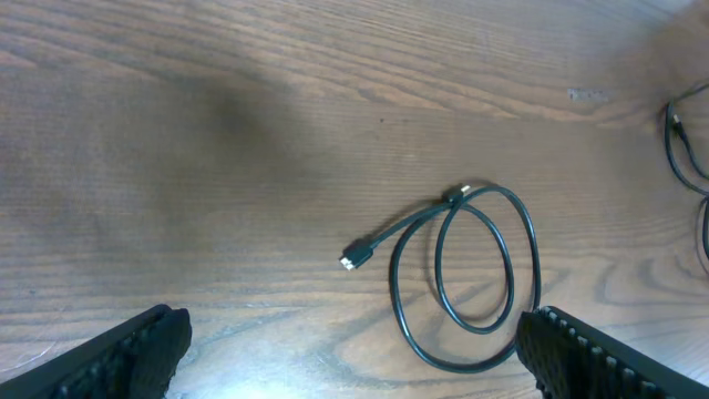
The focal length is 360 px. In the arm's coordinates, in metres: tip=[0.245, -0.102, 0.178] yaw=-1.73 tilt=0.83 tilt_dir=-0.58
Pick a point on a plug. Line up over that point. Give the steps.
Plug: pixel (358, 253)
Spot straight below the gripper: (249, 310)
Gap right in the image ≈ 0.081 m
Gap up in the image ≈ 0.045 m
Image right, in the arm's axes = (cos(yaw), sin(yaw)) = (cos(-1.73), sin(-1.73)) = (-0.159, -0.987)
Image up, in the arm's axes = (-sin(yaw), cos(yaw)) = (0.987, -0.159)
Move = gap right * image right + gap up * image up = 0.081 * (-0.159, -0.987) + 0.045 * (0.987, -0.159) = (0.032, -0.087) m
Goal = tip + move = (0.245, -0.102) + (0.032, -0.087) = (0.277, -0.189) m
Length of the move = sqrt(0.032^2 + (-0.087)^2) = 0.093 m
Lined up before moving (within 0.02 m)? 0.093 >= 0.02, so no
